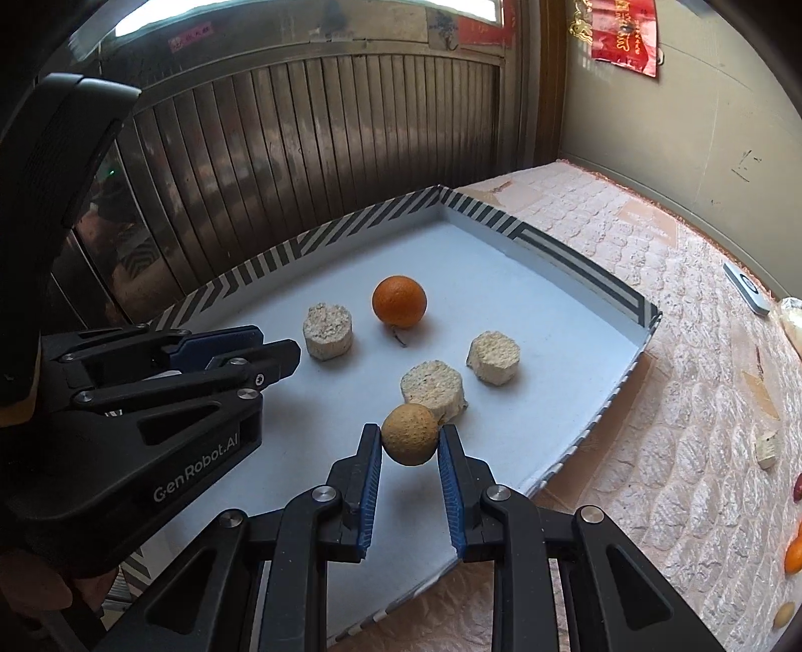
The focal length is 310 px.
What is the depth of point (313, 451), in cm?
14.8
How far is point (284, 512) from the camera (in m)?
0.069
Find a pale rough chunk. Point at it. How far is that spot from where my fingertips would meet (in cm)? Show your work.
Where the fingertips would meet: at (405, 441), depth ≈ 12.9 cm
Pale rough chunk: at (494, 356), depth ≈ 15.9 cm
Ahead = object depth - fingertip depth = 15.9 - 12.9 = 3.0 cm
Right of the fingertips ≈ 4.7 cm
Down from the fingertips ≈ -3.7 cm
Straight-line distance = sqrt(ahead^2 + right^2 + down^2) = sqrt(3.0^2 + 4.7^2 + (-3.7)^2) = 6.7 cm
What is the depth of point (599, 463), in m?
0.132
